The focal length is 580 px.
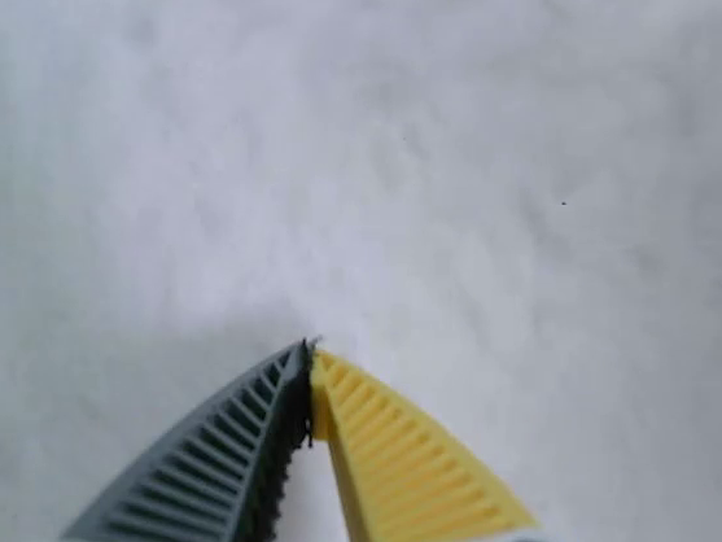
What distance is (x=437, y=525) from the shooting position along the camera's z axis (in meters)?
0.083

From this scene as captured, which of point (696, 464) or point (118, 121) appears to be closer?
point (696, 464)

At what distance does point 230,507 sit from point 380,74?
0.365 feet

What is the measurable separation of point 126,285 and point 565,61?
0.125 metres

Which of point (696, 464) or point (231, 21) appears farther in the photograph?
point (231, 21)

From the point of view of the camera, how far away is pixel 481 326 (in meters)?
0.142

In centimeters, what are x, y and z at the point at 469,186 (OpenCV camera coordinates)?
(2.7, -2.1, 14.7)

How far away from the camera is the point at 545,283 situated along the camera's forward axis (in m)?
0.142

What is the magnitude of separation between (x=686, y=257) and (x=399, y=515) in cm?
9.8

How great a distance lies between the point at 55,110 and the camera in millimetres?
157

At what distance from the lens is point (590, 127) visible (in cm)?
14.6

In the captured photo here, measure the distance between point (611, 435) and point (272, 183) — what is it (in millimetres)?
101

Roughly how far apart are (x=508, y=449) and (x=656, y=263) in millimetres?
56

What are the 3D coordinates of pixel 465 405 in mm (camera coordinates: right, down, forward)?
(25, 32, 140)

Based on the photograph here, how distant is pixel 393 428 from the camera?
0.104 metres

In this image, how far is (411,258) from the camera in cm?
14.5

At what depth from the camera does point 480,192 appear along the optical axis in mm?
146

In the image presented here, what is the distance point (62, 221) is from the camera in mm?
153

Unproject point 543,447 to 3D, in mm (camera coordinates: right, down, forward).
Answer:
(42, 41, 137)

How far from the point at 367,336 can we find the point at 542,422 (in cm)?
4.5
